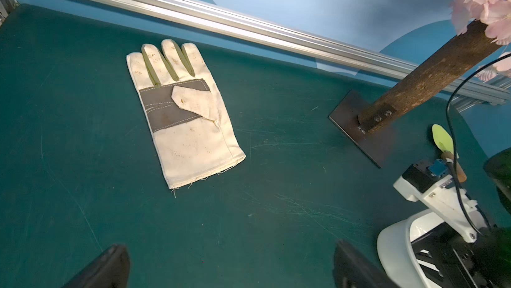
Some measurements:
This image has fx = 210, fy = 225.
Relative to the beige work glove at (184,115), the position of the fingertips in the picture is lower.
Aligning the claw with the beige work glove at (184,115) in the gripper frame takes 7.3 centimetres left and 5.1 centimetres down.
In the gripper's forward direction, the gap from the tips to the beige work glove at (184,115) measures 24.2 centimetres.
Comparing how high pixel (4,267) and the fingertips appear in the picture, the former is lower.
